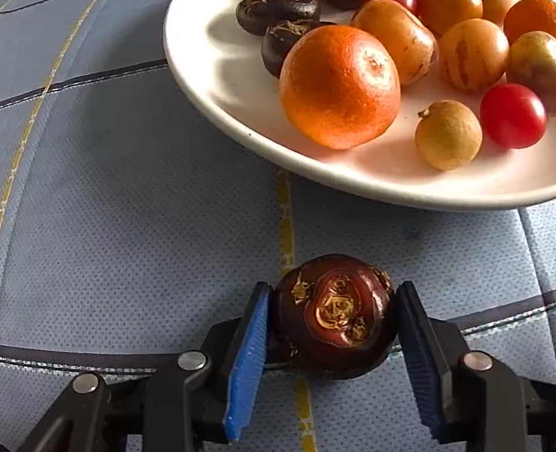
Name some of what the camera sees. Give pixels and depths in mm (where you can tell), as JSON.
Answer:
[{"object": "dark brown water chestnut", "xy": [335, 321]}, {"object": "white oval plate", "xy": [197, 49], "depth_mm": 160}]

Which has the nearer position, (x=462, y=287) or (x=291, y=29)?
(x=462, y=287)

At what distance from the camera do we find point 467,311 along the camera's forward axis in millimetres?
123

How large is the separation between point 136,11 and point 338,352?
0.877 feet

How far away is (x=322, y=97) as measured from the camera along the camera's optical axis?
11.3 cm

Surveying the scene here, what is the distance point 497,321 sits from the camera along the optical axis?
0.120 m

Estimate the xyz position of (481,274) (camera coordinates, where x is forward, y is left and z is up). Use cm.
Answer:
(12.9, -8.1, -2.1)

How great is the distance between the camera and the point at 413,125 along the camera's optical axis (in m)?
0.151

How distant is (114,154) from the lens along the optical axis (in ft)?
0.547

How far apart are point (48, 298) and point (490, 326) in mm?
185

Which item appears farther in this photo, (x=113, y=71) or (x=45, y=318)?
(x=113, y=71)

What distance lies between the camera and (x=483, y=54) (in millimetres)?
133

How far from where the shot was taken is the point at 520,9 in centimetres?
14.4

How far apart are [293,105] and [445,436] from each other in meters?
0.108

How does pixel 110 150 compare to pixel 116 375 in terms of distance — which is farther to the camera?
pixel 110 150

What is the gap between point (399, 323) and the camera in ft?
0.346

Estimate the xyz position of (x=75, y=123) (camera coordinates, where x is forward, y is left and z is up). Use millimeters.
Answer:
(179, 118, 55)

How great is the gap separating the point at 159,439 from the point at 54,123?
19.4 cm
